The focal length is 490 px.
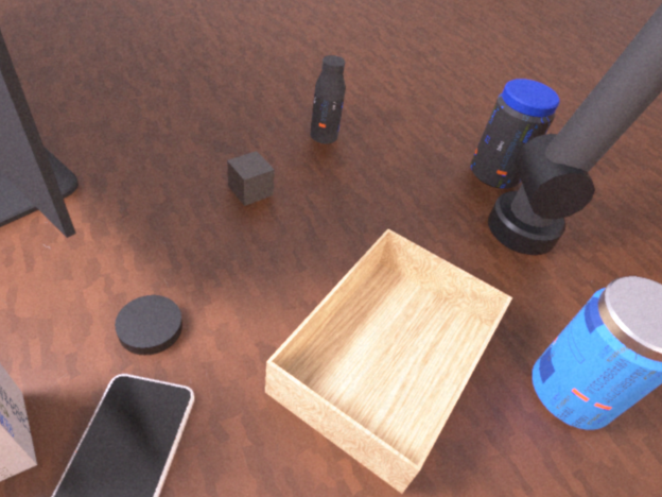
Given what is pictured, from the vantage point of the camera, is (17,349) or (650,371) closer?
(650,371)

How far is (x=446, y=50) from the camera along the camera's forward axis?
97.8cm

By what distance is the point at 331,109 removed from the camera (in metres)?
0.671

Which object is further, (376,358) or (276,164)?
(276,164)

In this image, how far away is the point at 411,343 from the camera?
494 mm

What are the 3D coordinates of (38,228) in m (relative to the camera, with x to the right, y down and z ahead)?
(-0.323, -0.022, 0.538)

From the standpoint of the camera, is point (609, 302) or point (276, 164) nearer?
point (609, 302)

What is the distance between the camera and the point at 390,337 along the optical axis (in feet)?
1.628

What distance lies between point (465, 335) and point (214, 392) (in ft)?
0.849

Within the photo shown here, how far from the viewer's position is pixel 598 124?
0.491 meters

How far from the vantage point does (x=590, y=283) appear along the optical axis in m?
0.588

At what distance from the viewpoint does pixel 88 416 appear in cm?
40.9

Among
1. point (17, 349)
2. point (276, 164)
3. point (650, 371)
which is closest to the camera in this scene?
point (650, 371)

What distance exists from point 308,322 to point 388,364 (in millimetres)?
97

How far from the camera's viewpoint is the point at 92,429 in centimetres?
39.4

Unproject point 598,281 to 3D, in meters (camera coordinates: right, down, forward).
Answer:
(0.326, 0.041, 0.591)

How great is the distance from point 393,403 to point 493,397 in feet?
0.334

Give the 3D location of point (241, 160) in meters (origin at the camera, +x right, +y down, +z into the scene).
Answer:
(-0.110, -0.107, 0.596)

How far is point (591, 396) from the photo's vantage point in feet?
1.364

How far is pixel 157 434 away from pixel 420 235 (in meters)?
0.370

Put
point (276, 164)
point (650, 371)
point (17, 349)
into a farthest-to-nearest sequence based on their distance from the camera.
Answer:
point (276, 164) → point (17, 349) → point (650, 371)

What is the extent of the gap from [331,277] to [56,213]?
27.7 centimetres

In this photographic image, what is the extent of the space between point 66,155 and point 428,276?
0.480 m
